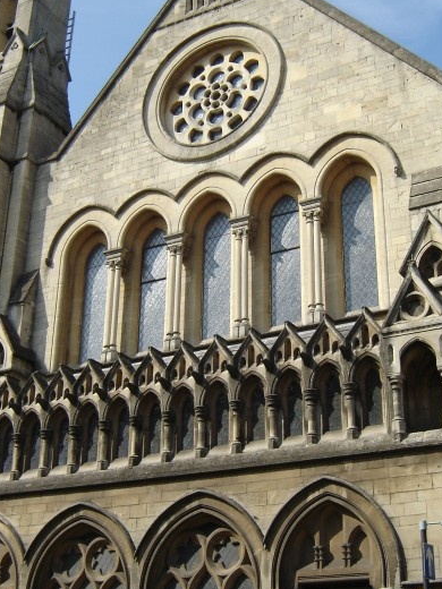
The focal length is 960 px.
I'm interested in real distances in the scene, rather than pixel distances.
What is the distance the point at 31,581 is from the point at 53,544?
0.83 metres

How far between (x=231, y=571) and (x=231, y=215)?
770cm

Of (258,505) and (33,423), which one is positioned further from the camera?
(33,423)

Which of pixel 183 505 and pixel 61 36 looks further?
pixel 61 36

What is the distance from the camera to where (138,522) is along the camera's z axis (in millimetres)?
17479

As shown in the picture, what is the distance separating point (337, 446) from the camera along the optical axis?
15.8m

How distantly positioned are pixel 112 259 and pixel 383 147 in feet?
22.2

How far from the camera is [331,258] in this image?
19.4m

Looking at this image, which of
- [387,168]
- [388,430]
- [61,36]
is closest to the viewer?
[388,430]

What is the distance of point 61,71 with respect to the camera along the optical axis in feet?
90.4

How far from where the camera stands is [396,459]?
49.6ft

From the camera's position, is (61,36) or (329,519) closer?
(329,519)

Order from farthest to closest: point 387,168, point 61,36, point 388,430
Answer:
point 61,36 → point 387,168 → point 388,430

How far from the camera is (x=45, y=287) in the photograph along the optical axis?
22803 mm

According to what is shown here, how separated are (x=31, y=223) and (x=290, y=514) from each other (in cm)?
1137

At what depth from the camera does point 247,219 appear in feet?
67.0

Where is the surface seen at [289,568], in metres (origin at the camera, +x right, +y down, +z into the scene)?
(1.13, 4.50, 15.89)

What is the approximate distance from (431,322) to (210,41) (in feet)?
36.0

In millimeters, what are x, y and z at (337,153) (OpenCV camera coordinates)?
(2410, -2927, 19817)

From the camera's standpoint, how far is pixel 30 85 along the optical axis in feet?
85.0

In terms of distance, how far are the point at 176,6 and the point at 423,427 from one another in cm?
1381

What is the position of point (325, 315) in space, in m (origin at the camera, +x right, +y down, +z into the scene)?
(1.86, 0.37, 16.98)

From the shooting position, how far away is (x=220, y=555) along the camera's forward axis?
667 inches
